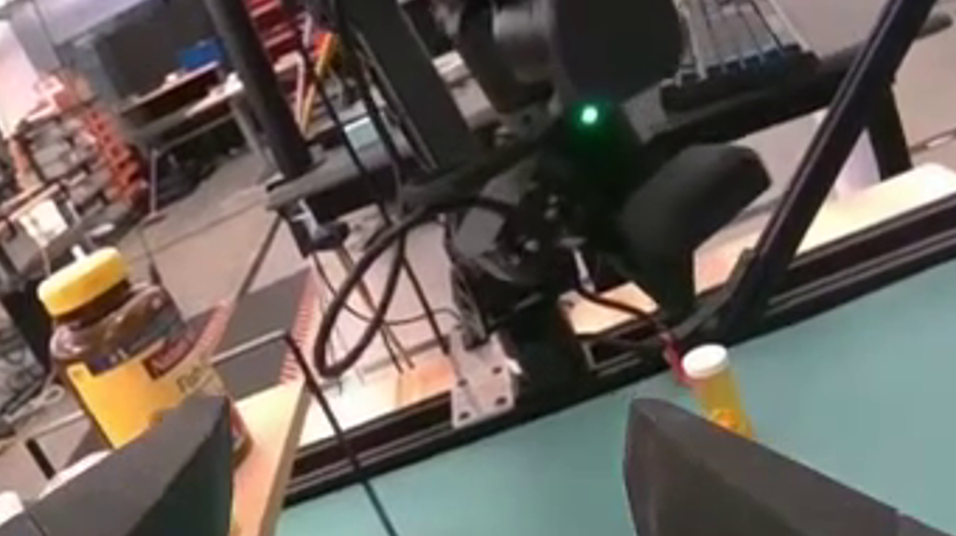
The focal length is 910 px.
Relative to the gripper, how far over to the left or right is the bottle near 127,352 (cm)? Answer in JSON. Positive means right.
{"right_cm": -12.7}

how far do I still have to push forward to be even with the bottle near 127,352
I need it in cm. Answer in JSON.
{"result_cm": 33.2}

